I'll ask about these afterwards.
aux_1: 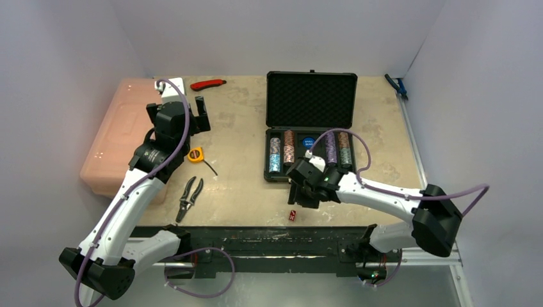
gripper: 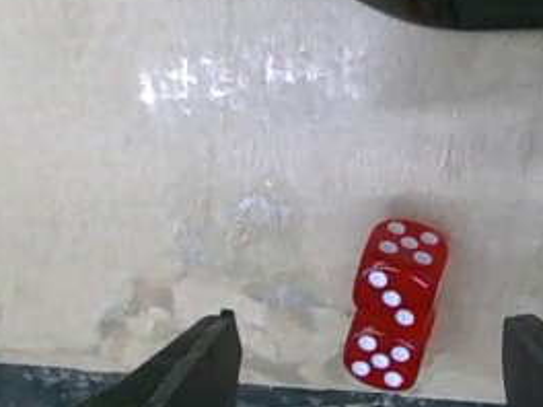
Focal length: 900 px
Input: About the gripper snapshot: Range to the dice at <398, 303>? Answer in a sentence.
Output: The range from the camera to the dice at <398, 303> is 0.191 metres.
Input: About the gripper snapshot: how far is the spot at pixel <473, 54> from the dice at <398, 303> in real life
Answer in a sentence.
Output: In the real scene, the dice at <398, 303> and the spot at pixel <473, 54> are separated by 0.055 metres, point to point.
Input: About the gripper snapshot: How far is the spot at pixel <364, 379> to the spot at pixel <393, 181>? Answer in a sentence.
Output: The real-world distance between the spot at pixel <364, 379> and the spot at pixel <393, 181> is approximately 0.045 metres.
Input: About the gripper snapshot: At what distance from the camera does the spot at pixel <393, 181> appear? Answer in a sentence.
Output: Looking through the camera, the spot at pixel <393, 181> is about 0.197 metres away.
